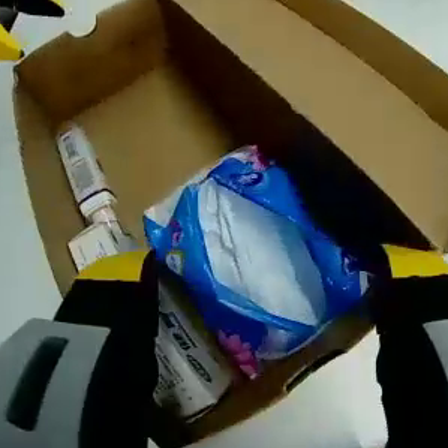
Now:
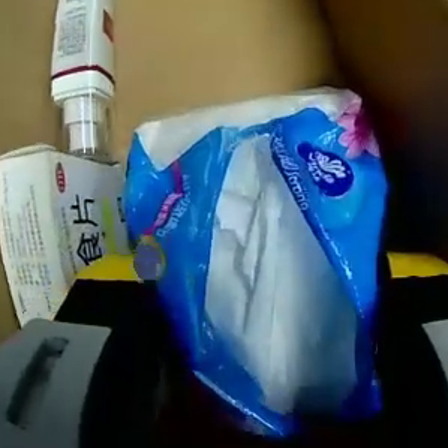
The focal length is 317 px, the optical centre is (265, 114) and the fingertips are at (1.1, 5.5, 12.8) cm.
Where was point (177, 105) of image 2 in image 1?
[159, 196]
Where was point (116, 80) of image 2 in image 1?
[115, 197]
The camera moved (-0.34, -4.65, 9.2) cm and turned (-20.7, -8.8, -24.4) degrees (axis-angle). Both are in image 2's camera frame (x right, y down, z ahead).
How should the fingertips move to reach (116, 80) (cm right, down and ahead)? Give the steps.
Same point in image 1: (115, 197)
Lens distortion: too large to triangulate
Depth ≈ 15.3 cm
Right of the camera ≈ -7.9 cm
Down from the camera ≈ -1.8 cm
Offset = (right, down, depth) - fingertips = (-7.9, -1.8, 15.3) - (1.1, 5.5, 12.8) = (-9.0, -7.3, 2.5) cm
Between the fingers? no
